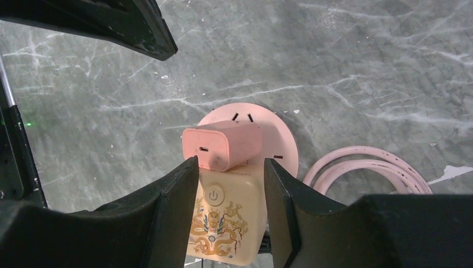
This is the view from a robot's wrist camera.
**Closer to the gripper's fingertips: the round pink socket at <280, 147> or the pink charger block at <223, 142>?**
pink charger block

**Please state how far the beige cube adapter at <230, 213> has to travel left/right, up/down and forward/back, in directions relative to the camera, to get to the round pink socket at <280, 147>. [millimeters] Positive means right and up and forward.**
39, 38, 53

